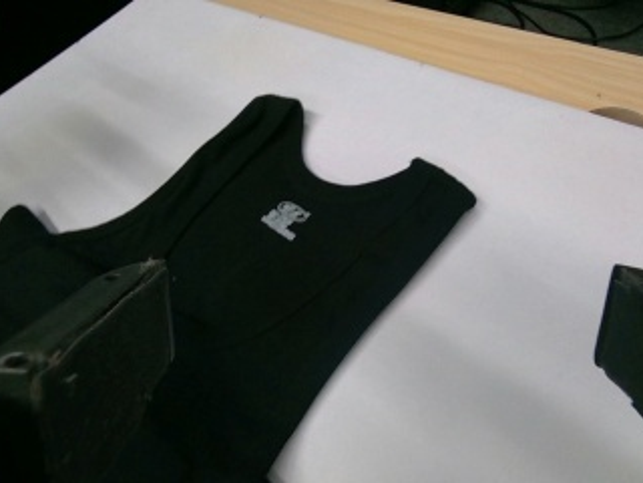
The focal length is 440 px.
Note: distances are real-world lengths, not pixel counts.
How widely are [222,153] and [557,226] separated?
0.787 feet

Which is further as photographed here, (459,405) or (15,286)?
(15,286)

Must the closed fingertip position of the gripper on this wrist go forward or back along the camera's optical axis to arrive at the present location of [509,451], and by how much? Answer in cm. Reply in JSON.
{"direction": "forward", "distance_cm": 8.0}

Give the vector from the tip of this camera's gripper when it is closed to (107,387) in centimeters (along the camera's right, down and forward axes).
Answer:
(-4.5, 1.5, -4.5)

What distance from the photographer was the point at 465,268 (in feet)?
0.81

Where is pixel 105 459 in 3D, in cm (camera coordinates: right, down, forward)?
(-3.2, 3.3, 6.6)

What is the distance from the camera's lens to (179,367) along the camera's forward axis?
252 mm

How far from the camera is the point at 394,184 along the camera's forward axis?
0.29 meters

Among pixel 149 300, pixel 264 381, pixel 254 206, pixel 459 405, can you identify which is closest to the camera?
pixel 149 300

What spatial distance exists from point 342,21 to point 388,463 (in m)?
0.42

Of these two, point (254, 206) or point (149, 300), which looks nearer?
point (149, 300)

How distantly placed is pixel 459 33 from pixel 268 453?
38.0cm

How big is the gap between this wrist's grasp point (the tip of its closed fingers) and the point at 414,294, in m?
0.14

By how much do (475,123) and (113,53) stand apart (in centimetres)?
40.9

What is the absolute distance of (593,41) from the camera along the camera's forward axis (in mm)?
1286

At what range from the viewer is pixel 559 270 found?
230mm

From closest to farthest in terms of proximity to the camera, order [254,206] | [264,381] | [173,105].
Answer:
[264,381], [254,206], [173,105]

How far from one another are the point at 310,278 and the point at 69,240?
0.641 feet

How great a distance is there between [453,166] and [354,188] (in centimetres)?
6.7

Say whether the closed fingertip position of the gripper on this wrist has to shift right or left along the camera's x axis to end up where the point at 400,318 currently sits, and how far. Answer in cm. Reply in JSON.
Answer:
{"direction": "right", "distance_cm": 3.0}

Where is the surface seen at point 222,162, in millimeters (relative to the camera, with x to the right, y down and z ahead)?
(-75, -61, 337)

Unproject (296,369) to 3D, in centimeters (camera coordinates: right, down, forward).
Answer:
(-1.3, 6.8, 23.4)

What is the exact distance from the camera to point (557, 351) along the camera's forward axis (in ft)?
0.69

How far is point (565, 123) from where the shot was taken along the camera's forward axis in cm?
28.3

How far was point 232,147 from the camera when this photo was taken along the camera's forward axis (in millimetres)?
341

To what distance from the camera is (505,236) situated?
25.0 centimetres
